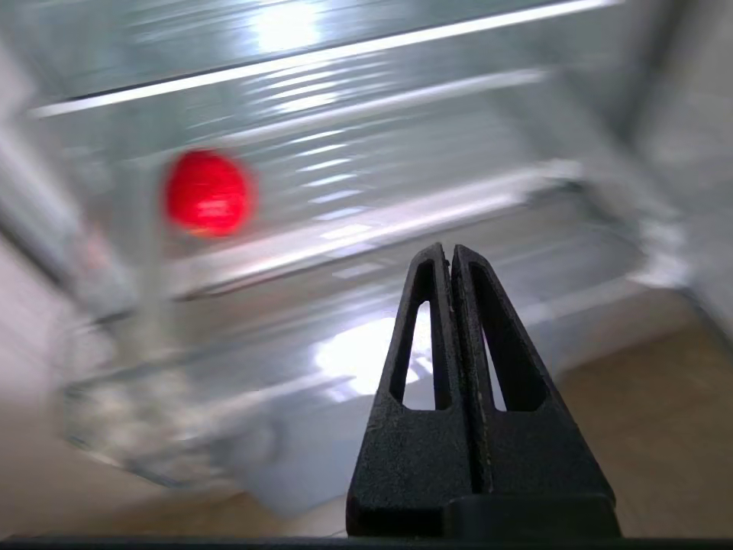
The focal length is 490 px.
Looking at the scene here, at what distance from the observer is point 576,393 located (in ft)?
3.915

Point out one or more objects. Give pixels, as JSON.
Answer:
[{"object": "red fruit", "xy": [208, 191]}, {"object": "drawer", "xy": [345, 305]}]

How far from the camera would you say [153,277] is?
20.13 inches

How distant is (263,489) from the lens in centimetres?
84.0

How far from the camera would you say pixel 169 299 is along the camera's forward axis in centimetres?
53.3

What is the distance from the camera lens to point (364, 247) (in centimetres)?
56.0
